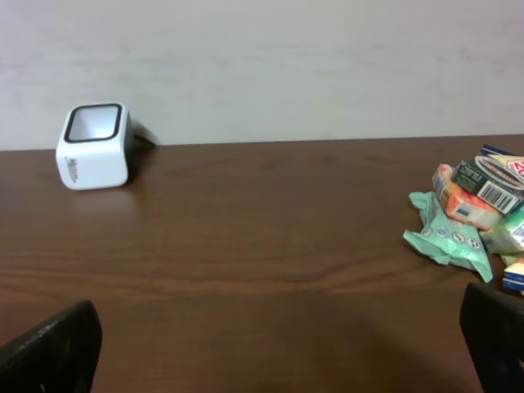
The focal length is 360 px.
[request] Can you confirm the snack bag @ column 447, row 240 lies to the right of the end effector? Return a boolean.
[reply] true
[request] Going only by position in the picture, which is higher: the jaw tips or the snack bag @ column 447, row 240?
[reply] the snack bag @ column 447, row 240
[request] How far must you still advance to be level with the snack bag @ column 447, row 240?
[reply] roughly 217 millimetres
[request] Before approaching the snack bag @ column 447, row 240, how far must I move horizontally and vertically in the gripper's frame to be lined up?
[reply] 167 millimetres to the right and 108 millimetres down
